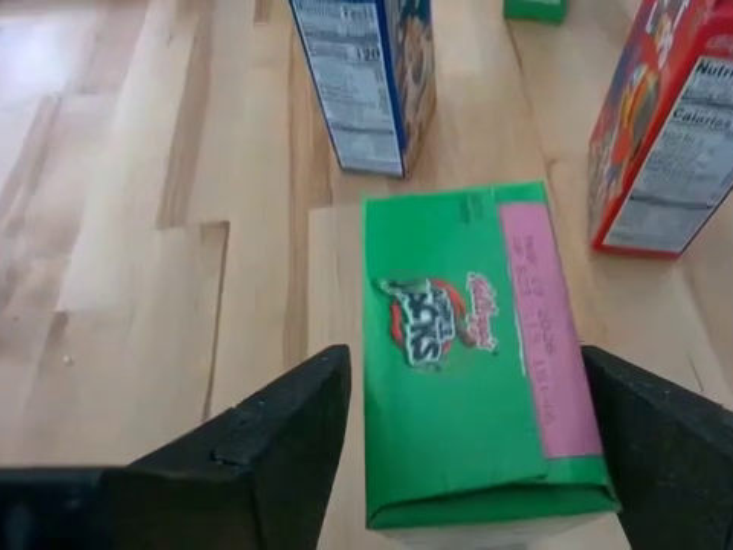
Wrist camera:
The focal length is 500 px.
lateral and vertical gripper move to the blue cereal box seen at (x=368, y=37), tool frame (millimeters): 31 to the left and 80 up
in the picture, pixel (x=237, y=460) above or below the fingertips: below
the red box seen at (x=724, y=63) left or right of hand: right
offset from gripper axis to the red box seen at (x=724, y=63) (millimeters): 83 to the right and 66 up
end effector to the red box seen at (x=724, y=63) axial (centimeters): 6.7
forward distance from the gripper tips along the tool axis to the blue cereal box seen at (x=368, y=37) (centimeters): 12.9
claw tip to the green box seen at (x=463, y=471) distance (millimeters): 31
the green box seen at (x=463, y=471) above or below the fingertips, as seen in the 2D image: below
